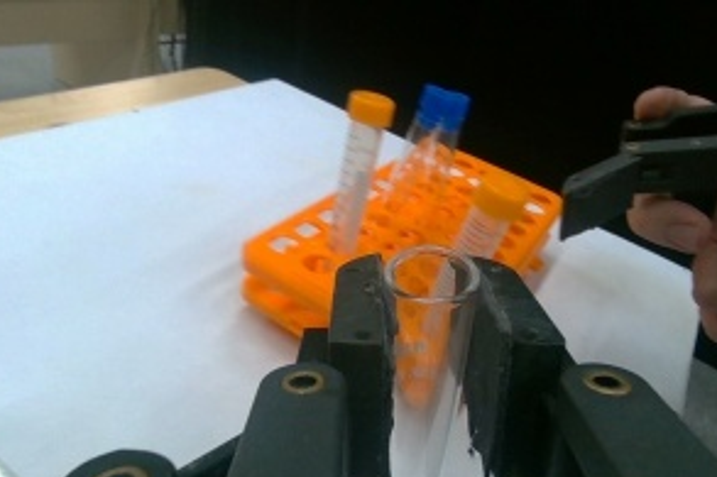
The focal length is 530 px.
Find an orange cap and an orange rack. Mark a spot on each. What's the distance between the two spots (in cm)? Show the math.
Orange cap: at (497, 199), depth ≈ 20.6 cm
Orange rack: at (289, 260), depth ≈ 27.5 cm
Gap in the image plane ≈ 9.2 cm
Depth gap = 27.5 − 20.6 = 6.9 cm
Distance = √(gap in the image plane² + depth gap²) = √(9.2² + 6.9²) = 11.5 cm
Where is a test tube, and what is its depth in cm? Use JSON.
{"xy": [368, 106], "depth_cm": 24.8}
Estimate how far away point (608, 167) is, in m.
0.215
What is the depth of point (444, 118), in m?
0.289
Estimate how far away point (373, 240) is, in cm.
31.1
